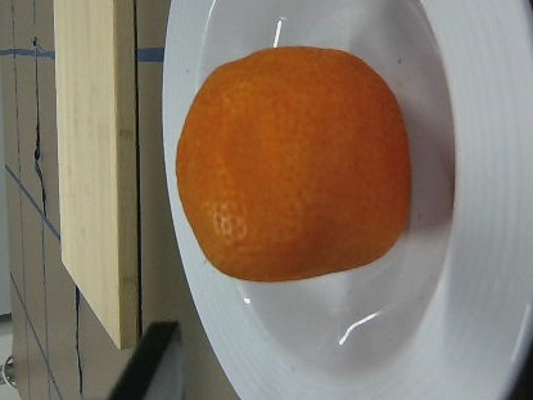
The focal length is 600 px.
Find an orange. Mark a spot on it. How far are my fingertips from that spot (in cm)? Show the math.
Where the fingertips would meet: pixel (359, 332), depth ≈ 16.0 cm
Orange: pixel (294, 165), depth ≈ 15.5 cm
Ahead = object depth - fingertip depth = 15.5 - 16.0 = -0.5 cm
Right of the fingertips ≈ -1.7 cm
Down from the fingertips ≈ -4.5 cm
Total distance = sqrt(ahead^2 + right^2 + down^2) = sqrt((-0.5)^2 + (-1.7)^2 + (-4.5)^2) = 4.8 cm
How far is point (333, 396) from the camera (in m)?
0.20
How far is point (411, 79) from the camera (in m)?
0.20
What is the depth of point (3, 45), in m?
1.16
